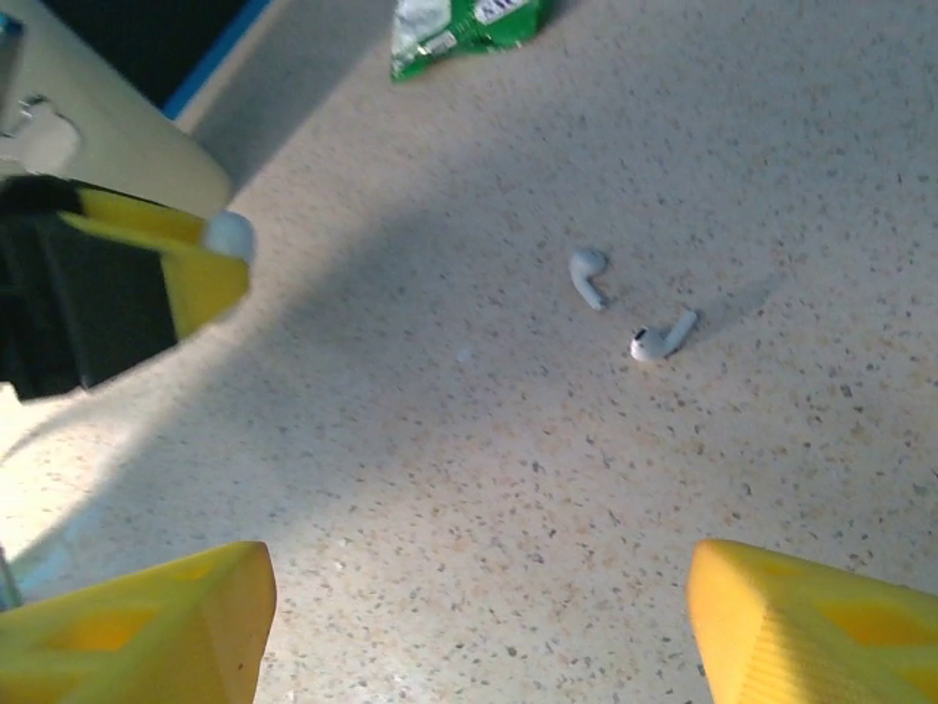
(1) how much further does the gripper need to advance to be level with the crinkled green snack packet at (434, 30)
Solution: about 393 mm
(2) What is the two-direction offset between the gripper axis and the crinkled green snack packet at (434, 30)?
Solution: left by 29 mm, up by 102 mm
